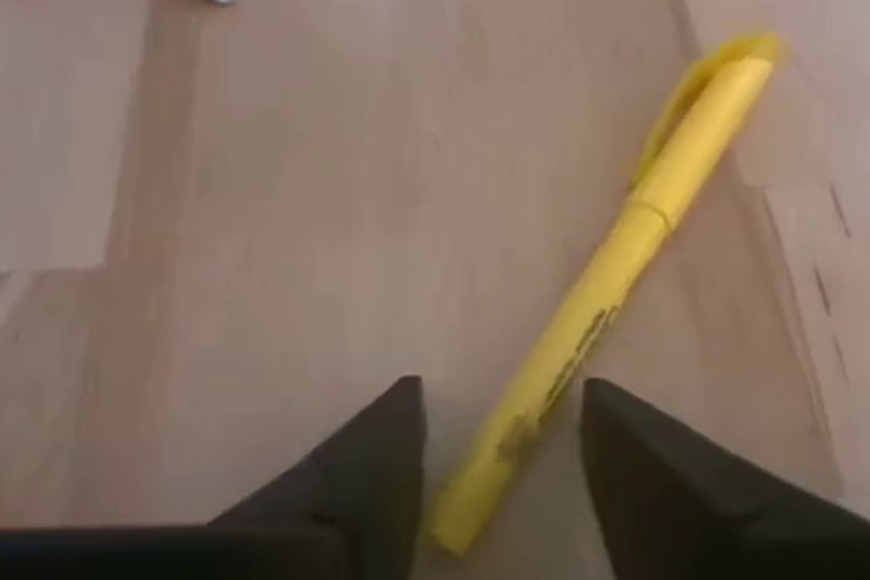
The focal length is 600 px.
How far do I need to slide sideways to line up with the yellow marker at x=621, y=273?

1.9 cm to the right.

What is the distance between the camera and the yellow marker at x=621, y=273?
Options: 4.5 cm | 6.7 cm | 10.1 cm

10.1 cm

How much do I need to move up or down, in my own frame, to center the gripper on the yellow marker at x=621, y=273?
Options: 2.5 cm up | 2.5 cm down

2.5 cm up

